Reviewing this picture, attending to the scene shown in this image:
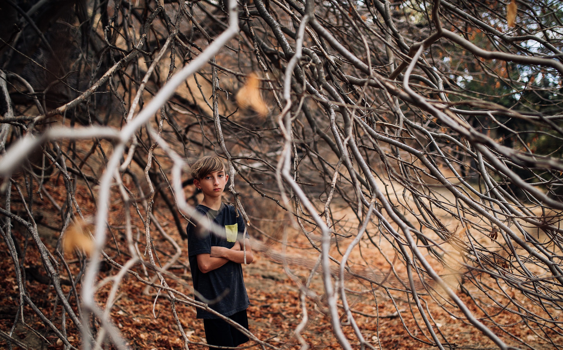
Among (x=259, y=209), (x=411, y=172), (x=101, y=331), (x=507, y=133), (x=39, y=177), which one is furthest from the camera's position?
(x=507, y=133)

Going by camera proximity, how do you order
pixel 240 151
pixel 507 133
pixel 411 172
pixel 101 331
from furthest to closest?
pixel 507 133 > pixel 240 151 > pixel 411 172 > pixel 101 331

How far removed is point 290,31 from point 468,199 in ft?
5.25

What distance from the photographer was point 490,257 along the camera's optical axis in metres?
2.02

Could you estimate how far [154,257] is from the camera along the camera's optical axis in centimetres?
459

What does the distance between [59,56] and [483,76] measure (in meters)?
5.92

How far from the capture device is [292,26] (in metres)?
3.94

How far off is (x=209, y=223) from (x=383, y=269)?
4392mm

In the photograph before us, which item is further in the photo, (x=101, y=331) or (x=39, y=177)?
(x=39, y=177)

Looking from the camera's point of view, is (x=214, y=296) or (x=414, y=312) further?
(x=414, y=312)

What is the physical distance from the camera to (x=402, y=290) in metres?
1.27

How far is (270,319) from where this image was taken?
11.9ft

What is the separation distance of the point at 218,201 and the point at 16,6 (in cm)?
239

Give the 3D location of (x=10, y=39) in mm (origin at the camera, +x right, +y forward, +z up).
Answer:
(-1510, 1882, 757)

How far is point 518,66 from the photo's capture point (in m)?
4.85

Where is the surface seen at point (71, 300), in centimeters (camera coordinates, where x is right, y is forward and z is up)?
(-186, 299, -111)

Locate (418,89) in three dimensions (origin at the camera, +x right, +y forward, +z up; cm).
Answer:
(89, 218, 55)

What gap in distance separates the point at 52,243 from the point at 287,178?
4.09 metres

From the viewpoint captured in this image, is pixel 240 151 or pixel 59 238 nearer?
pixel 59 238

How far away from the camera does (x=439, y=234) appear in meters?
1.96

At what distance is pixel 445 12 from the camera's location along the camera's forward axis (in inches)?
120

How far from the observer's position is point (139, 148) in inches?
161

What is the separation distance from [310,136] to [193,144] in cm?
267
